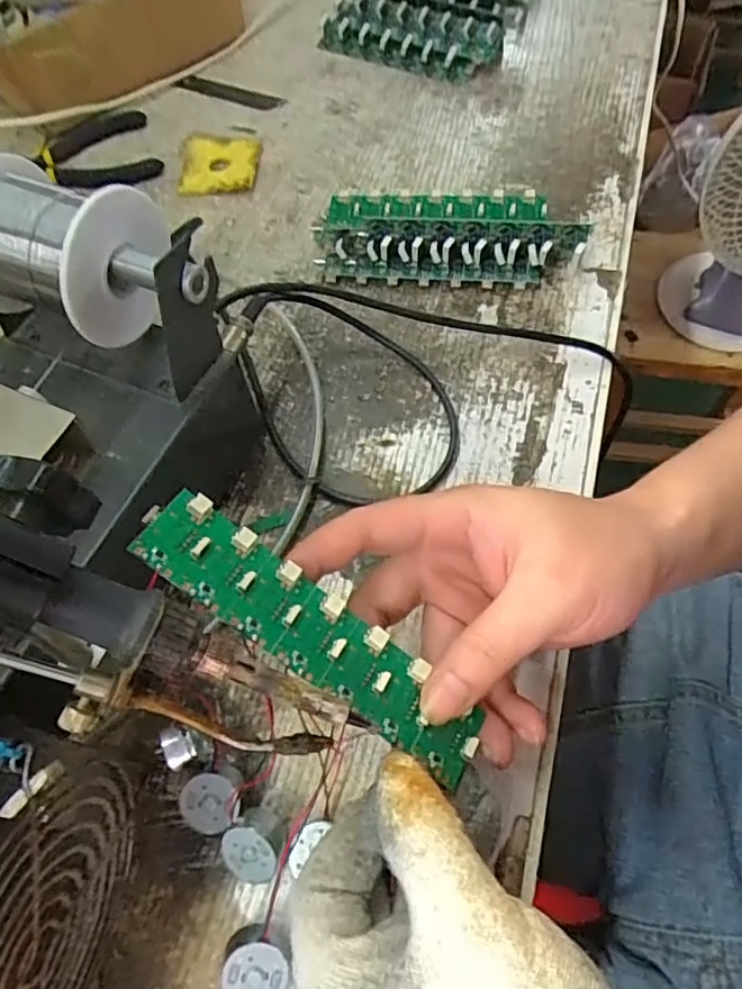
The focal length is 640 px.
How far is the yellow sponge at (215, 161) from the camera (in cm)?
47.6
